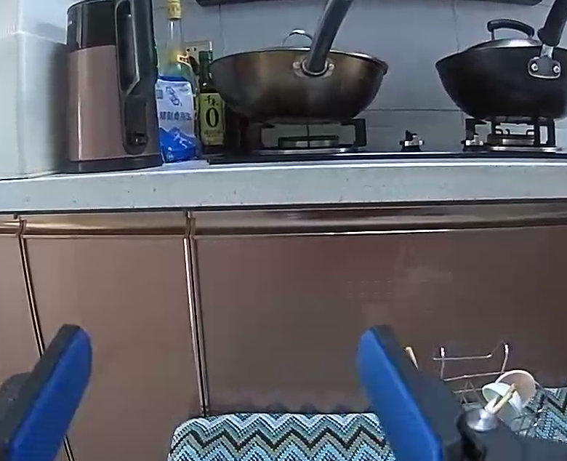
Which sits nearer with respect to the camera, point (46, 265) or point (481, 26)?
point (46, 265)

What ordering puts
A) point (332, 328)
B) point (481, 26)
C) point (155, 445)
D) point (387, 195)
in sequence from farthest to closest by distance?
1. point (481, 26)
2. point (155, 445)
3. point (332, 328)
4. point (387, 195)

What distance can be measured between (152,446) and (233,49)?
2.975 feet

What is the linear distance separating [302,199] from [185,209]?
144mm

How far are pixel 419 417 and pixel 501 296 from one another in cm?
53.9

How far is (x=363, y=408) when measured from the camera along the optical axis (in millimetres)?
598

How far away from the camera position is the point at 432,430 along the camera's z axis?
0.078 meters

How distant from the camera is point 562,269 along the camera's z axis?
0.535 metres

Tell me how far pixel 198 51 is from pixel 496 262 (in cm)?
84.7

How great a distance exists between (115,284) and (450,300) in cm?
44.8

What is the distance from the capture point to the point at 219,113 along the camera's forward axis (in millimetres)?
989

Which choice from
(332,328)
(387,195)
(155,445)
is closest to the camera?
(387,195)

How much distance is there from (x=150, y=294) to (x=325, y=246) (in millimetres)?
239

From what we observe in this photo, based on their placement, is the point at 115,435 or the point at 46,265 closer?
the point at 46,265

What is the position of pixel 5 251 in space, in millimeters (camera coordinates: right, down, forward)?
(-414, 35, 577)

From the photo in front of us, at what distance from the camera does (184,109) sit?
790mm

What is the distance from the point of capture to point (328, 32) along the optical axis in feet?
1.786

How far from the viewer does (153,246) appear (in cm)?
55.8

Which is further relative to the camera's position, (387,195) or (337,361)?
(337,361)

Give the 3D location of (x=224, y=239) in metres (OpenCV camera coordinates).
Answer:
(-0.072, 0.011, 0.550)

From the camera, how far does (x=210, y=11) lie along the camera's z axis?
1029 millimetres

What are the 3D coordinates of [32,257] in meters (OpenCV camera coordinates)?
(-0.363, 0.042, 0.576)

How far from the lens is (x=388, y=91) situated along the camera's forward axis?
1053mm
